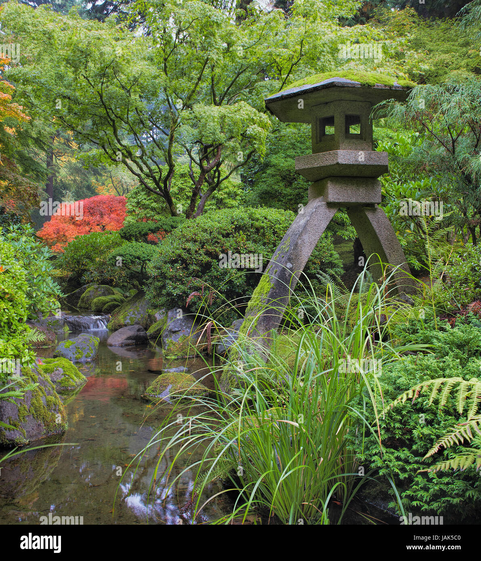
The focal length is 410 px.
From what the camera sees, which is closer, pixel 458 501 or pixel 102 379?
pixel 458 501

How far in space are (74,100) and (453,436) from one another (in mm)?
10768

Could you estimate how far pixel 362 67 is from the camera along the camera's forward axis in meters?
9.22

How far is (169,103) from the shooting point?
1080 centimetres

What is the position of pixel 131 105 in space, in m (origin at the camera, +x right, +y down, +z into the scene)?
(-2.62, -4.20, 9.89)

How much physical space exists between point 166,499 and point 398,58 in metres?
14.0

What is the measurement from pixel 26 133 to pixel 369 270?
10685 mm

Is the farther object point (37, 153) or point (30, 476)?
point (37, 153)

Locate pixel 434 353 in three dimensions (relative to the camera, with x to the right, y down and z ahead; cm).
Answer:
(117, 44, 249)

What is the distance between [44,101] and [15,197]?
2454 millimetres

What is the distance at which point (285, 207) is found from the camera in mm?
9438

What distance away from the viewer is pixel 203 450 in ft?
11.5

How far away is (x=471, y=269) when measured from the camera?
12.0 feet

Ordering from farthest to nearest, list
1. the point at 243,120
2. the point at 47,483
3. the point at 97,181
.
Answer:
1. the point at 97,181
2. the point at 243,120
3. the point at 47,483

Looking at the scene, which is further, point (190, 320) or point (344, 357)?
point (190, 320)

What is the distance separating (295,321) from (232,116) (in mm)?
5411

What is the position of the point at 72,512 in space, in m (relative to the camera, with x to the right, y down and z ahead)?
(-1.09, 1.50, 2.66)

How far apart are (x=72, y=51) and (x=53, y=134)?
36.0 feet

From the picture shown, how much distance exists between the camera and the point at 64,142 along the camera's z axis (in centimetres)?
2572

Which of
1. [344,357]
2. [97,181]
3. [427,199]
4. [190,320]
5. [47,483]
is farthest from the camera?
[97,181]

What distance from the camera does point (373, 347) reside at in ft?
9.08

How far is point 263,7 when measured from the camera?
1141 centimetres

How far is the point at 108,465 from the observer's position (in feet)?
10.8
